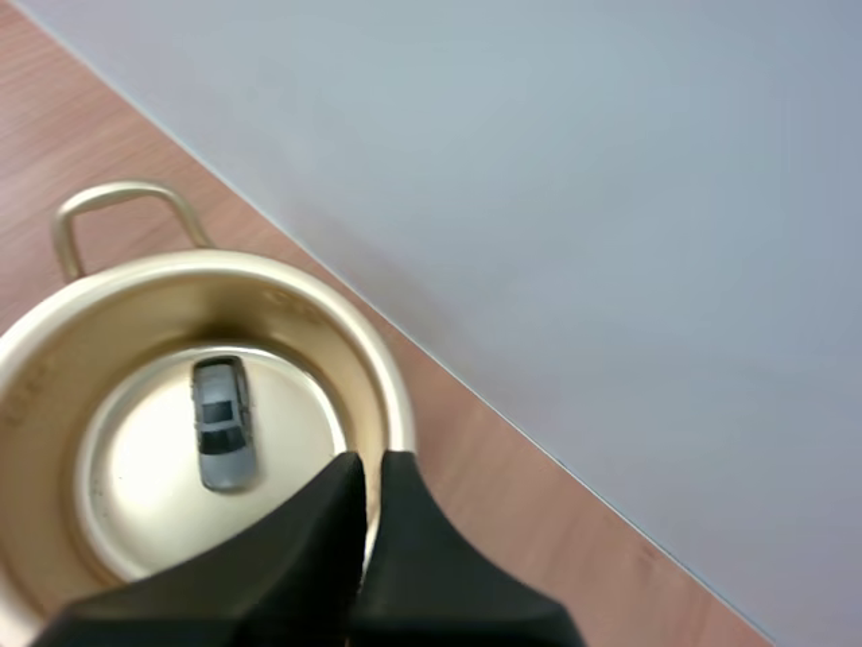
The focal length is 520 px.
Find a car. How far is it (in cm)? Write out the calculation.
Pixel: (220, 383)
Opposite edges: (215, 357), (231, 491)
Size in pixels = sqrt((231 - 215)**2 + (491 - 357)**2) = 135 px
Real size ~ 6.7 cm
Depth = focal length * real size / size in pixels = 520 * 6.7 / 135 = 25.8 cm
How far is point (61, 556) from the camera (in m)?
0.212
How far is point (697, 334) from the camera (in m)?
0.175
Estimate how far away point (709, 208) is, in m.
0.144
